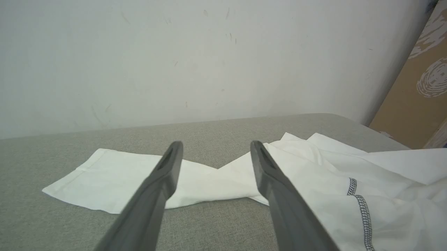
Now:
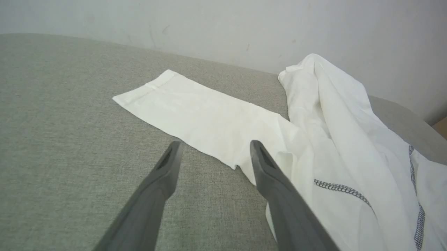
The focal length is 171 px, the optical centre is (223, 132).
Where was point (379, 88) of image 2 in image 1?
[311, 105]
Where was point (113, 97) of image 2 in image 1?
[43, 189]
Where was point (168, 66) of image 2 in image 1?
[104, 144]
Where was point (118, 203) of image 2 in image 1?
out of view
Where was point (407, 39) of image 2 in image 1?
[312, 64]
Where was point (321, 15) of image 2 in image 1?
[236, 66]
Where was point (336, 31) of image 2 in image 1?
[253, 74]
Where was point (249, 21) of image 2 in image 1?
[179, 85]
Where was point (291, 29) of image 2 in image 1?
[216, 82]
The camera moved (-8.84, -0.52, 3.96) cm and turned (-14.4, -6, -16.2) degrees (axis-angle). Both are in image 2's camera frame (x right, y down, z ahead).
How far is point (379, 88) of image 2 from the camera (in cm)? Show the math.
Same point in image 1: (311, 105)
Lens distortion: too large to triangulate
Depth by eye ≈ 63.4 cm
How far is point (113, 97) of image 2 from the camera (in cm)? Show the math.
Same point in image 1: (43, 189)
Lens distortion: too large to triangulate
Depth by eye ≈ 20.7 cm
